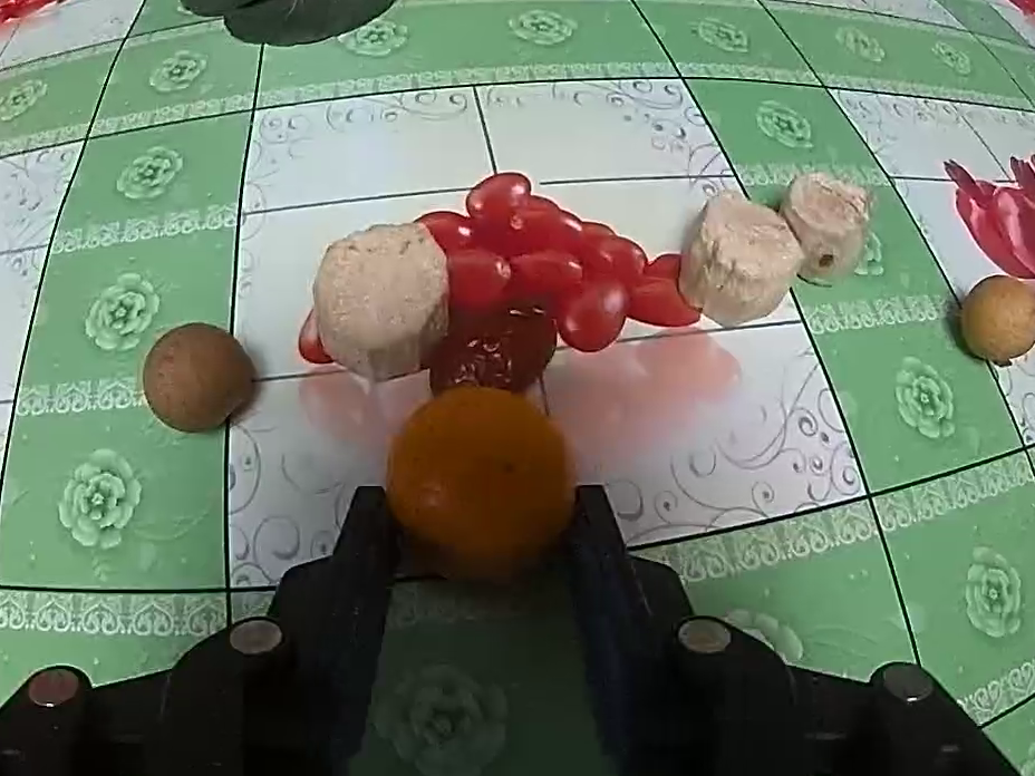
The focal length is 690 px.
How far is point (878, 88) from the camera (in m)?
0.217
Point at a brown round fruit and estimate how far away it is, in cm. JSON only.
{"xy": [196, 377], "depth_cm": 12.6}
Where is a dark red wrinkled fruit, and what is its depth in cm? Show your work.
Position in the image: (492, 349)
Edge pixels: (433, 349), (554, 347)
Size in the image = √((554 − 433)² + (349 − 347)²) = 121 px
Real size ≈ 2.4 cm
Distance = focal length × real size / size in the image = 690 × 2.4 / 121 = 13.7 cm
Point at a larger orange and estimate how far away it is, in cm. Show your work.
Position in the image: (481, 481)
Edge pixels: (423, 404), (542, 556)
Size in the image = √((542 − 423)² + (556 − 404)²) = 193 px
Real size ≈ 3.2 cm
Distance = focal length × real size / size in the image = 690 × 3.2 / 193 = 11.4 cm
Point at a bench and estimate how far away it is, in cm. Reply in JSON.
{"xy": [735, 90], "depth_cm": 20.5}
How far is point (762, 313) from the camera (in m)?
0.154
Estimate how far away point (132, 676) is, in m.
0.108
